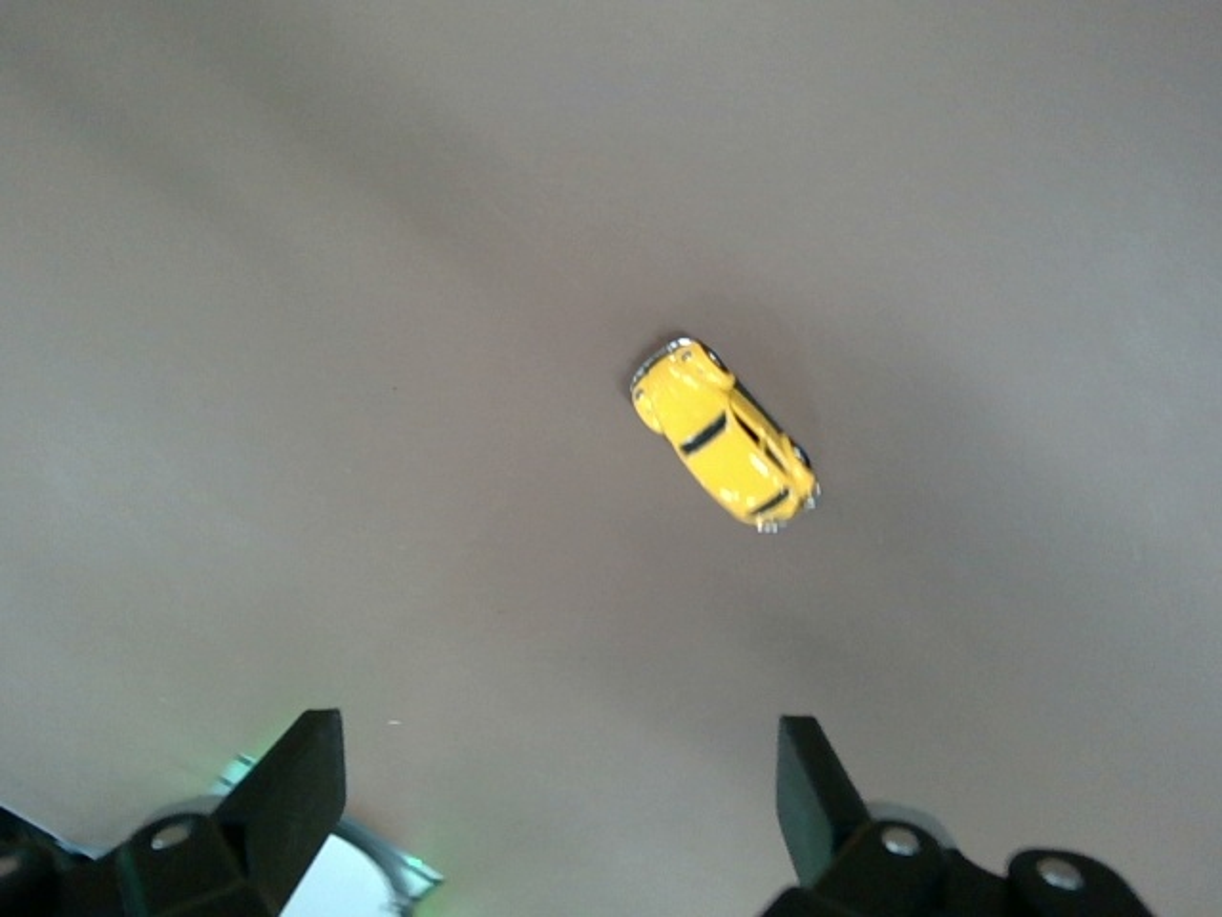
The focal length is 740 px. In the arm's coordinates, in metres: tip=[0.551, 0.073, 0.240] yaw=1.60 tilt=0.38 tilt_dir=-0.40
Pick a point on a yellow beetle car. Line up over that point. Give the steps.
Yellow beetle car: at (690, 400)
Where the gripper would land: (660, 388)
Gap right in the picture ≈ 0.015 m
Gap up in the picture ≈ -0.003 m
Picture right, in the arm's axes = (cos(yaw), sin(yaw)) = (cos(1.60), sin(1.60)) = (-0.029, 1.000)
Picture up, in the arm's axes = (-sin(yaw), cos(yaw)) = (-1.000, -0.029)
Move = gap right · picture right + gap up · picture up = 0.015 · (-0.029, 1.000) + (-0.003) · (-1.000, -0.029) = (0.003, 0.015) m
New position = tip + move = (0.551, 0.073) + (0.003, 0.015) = (0.554, 0.088) m
Length of the move = √(0.003² + 0.015²) = 0.015 m
Lined up before moving (within 0.02 m)? 0.015 < 0.02, so yes
